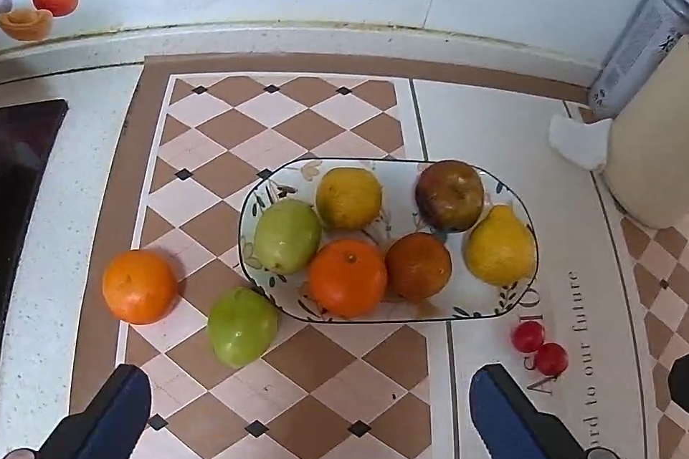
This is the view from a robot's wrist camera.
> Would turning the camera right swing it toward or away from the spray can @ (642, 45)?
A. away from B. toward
B
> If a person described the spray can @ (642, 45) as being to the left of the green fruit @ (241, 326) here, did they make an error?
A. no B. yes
B
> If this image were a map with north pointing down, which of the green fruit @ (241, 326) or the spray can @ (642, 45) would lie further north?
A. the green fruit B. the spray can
A
